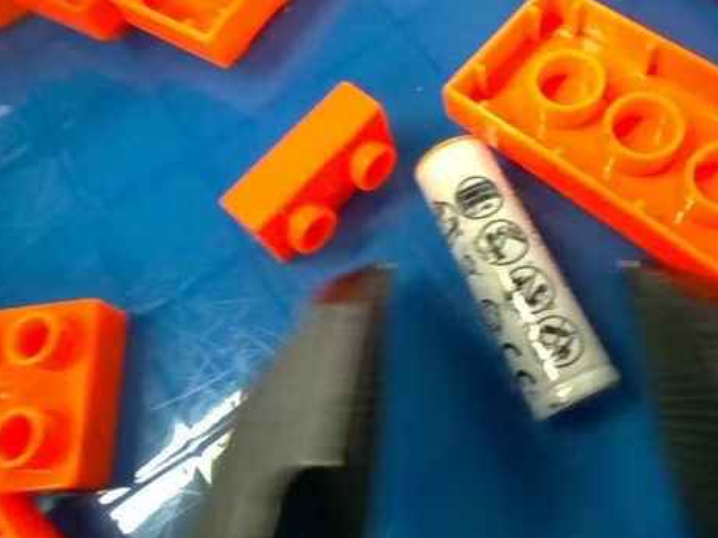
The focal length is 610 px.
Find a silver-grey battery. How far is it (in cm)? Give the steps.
Pixel: (517, 281)
Opposite edges: (444, 141), (579, 401)
Span in pixels = √((579 − 444)² + (401 − 141)²) = 293 px
True span ≈ 5.0 cm
Distance from the camera = focal length × true span ÷ span in pixels = 610 × 5.0 ÷ 293 = 10.4 cm
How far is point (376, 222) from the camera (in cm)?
12.0
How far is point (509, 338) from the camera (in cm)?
9.8
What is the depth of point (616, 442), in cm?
9.8
